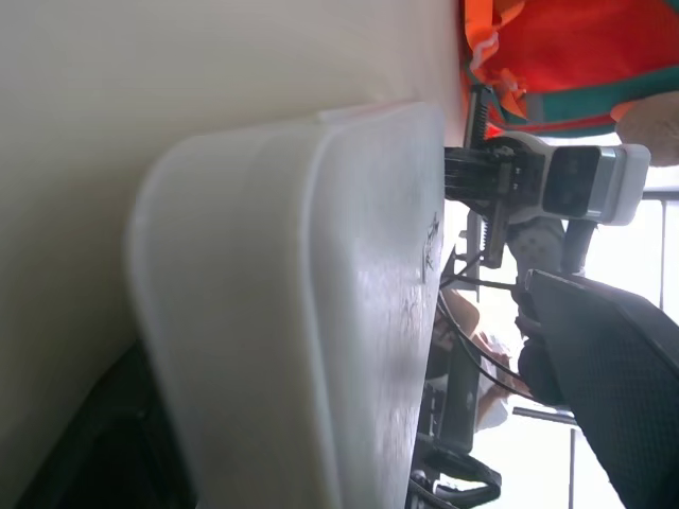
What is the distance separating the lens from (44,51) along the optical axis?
0.210 ft

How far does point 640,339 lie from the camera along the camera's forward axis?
0.205 feet

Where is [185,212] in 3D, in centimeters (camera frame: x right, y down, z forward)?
(-2.1, -0.6, 5.6)

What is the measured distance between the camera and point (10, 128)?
61 millimetres

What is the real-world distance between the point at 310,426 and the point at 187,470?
0.022 meters

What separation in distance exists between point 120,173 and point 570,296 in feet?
0.294

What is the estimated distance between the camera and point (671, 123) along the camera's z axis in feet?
1.523

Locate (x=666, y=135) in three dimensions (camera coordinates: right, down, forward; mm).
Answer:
(370, -137, 467)

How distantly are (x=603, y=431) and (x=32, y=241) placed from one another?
0.100 m

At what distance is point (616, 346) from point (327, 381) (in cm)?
4.7

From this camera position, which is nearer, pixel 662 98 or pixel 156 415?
pixel 156 415

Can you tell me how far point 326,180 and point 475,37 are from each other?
0.420m

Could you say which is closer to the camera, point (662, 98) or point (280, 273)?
point (280, 273)

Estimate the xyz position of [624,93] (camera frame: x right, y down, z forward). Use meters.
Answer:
(0.351, -0.200, 0.509)

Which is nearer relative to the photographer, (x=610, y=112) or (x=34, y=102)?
(x=34, y=102)

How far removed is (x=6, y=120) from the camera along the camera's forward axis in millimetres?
60

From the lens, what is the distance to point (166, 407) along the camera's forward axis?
0.061 meters

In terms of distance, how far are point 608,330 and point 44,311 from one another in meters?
0.091

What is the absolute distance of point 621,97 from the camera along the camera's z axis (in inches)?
20.19

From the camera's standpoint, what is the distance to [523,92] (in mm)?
524

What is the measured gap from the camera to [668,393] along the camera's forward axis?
0.058 m
